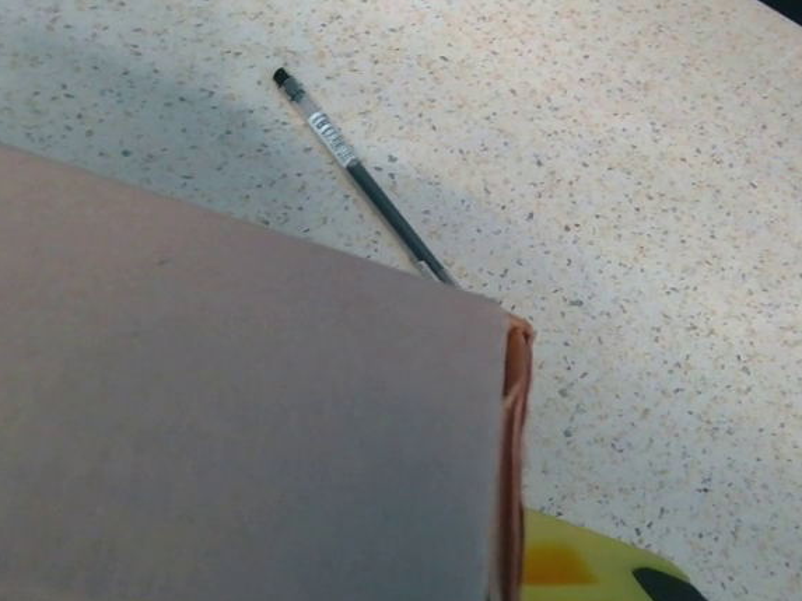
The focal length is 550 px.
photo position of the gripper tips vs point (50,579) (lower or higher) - higher
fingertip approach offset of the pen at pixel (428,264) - 14.9 cm
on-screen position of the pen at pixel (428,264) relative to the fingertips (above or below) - above
